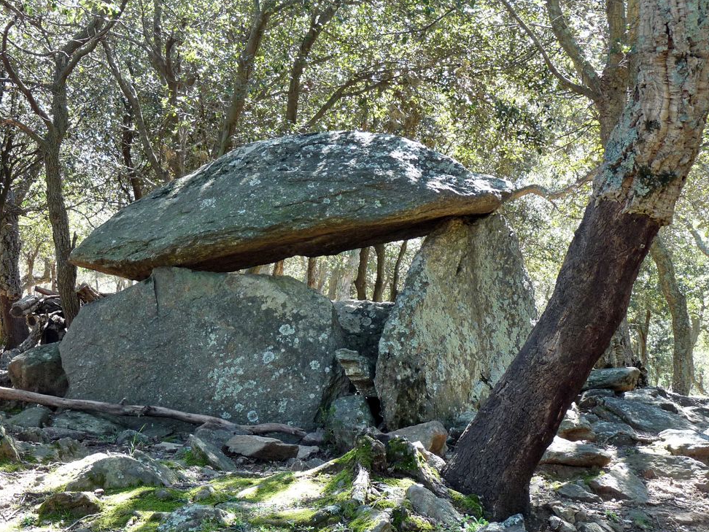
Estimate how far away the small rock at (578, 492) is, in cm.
521.5
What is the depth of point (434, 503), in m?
4.12
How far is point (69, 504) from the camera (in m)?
4.21
